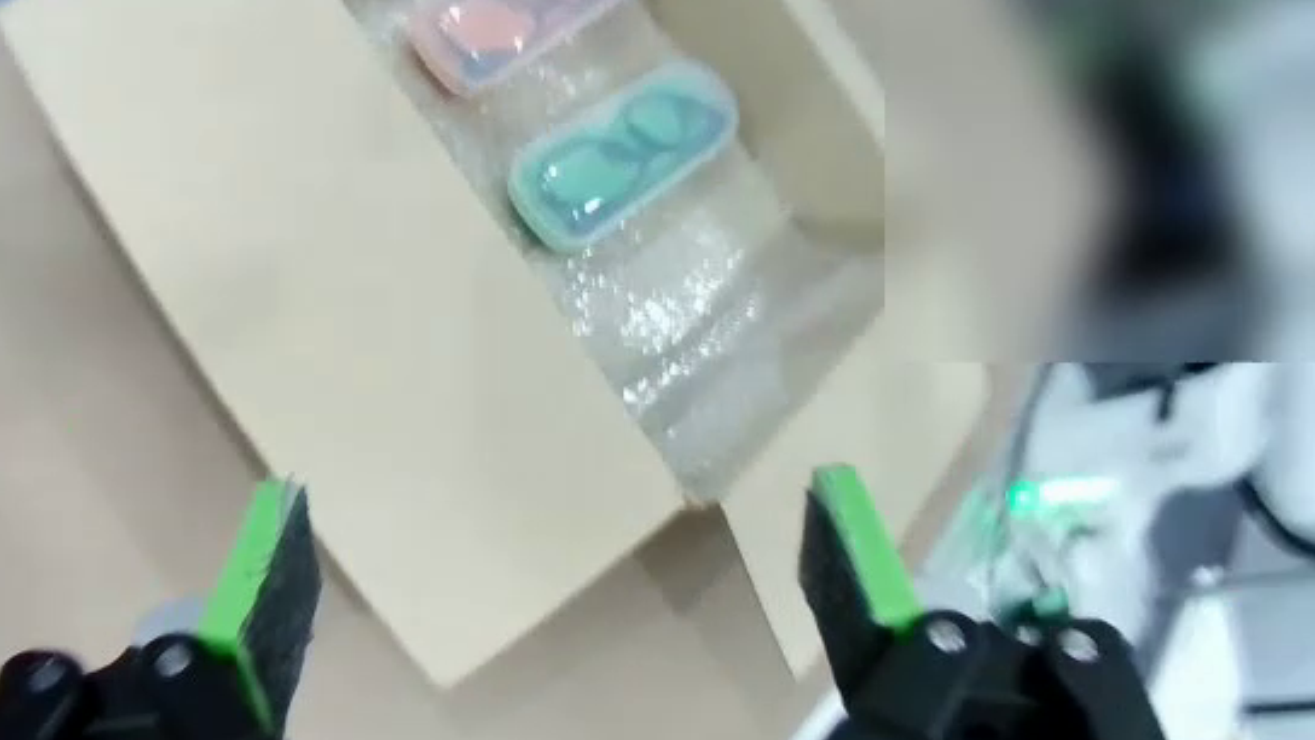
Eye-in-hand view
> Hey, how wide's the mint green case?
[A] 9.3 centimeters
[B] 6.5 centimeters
B
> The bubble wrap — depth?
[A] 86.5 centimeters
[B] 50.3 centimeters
B
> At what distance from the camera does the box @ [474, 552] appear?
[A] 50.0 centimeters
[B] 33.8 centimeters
B
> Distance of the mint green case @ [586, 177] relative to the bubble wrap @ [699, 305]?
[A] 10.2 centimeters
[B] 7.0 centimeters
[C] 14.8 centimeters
A
